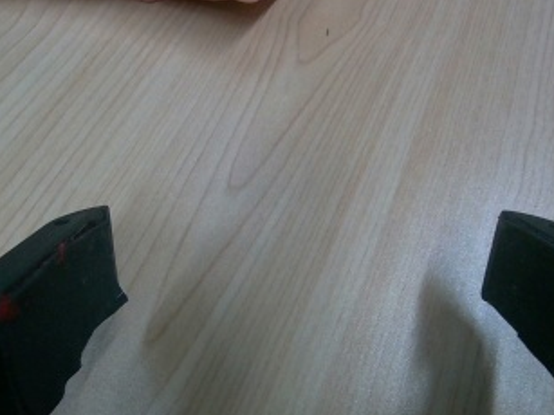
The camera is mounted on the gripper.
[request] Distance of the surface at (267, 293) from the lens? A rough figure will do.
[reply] From the lens, the surface at (267, 293) is about 4 inches away.
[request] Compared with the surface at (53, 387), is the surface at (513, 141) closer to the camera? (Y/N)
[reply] N
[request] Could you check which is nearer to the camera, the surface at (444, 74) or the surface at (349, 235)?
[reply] Comparing the surface at (444, 74) and the surface at (349, 235), the smaller distance from the camera belongs to the surface at (349, 235).
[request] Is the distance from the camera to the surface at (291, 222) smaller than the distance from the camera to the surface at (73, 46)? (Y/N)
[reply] Y
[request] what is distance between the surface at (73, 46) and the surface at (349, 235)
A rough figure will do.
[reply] The distance separating the surface at (73, 46) and the surface at (349, 235) is roughly 5 inches.
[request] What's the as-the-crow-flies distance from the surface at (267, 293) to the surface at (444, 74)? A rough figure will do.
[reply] The 3D distance between the surface at (267, 293) and the surface at (444, 74) comes to 4 inches.
